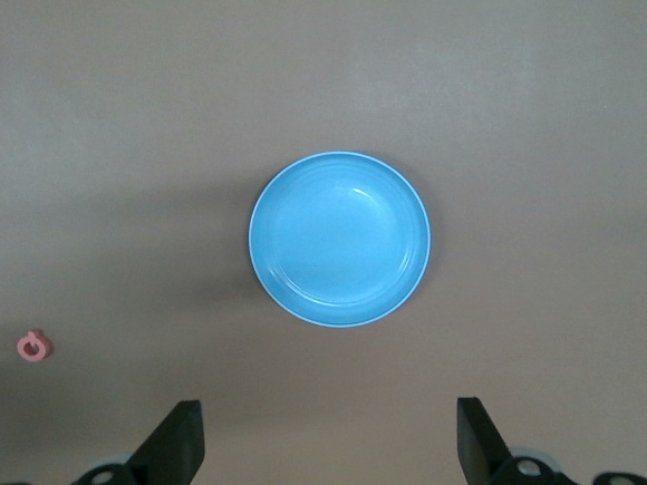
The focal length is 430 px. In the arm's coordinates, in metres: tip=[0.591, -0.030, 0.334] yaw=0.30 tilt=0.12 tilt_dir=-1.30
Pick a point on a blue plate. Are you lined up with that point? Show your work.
Blue plate: pixel (340, 236)
Spot straight below the gripper: (347, 231)
Error right in the picture ≈ -0.008 m
Error up in the picture ≈ -0.006 m
Picture right, in the arm's axes = (cos(yaw), sin(yaw)) = (cos(0.30), sin(0.30)) = (0.955, 0.296)
Picture up, in the arm's axes = (-sin(yaw), cos(yaw)) = (-0.296, 0.955)
Move = error right * picture right + error up * picture up = -0.008 * (0.955, 0.296) + (-0.006) * (-0.296, 0.955) = (-0.006, -0.008) m
Goal = tip + move = (0.591, -0.030) + (-0.006, -0.008) = (0.585, -0.038) m
Distance to move = sqrt((-0.006)^2 + (-0.008)^2) = 0.010 m
Lined up (within 0.02 m)? 0.010 < 0.02, so yes
